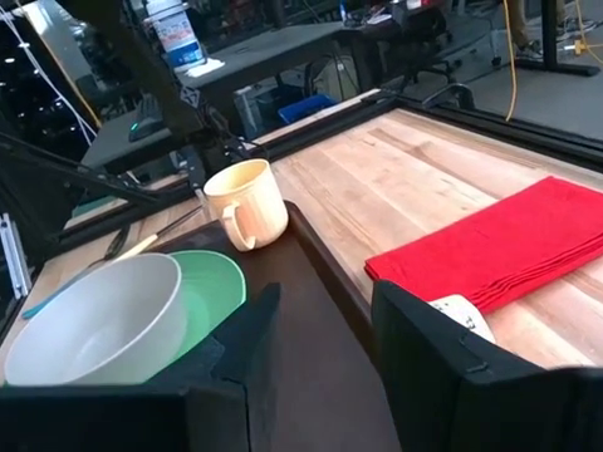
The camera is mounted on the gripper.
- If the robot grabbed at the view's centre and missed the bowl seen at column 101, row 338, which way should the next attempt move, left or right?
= left
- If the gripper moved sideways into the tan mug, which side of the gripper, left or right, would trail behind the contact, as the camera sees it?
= right
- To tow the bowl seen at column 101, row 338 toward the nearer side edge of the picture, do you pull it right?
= no
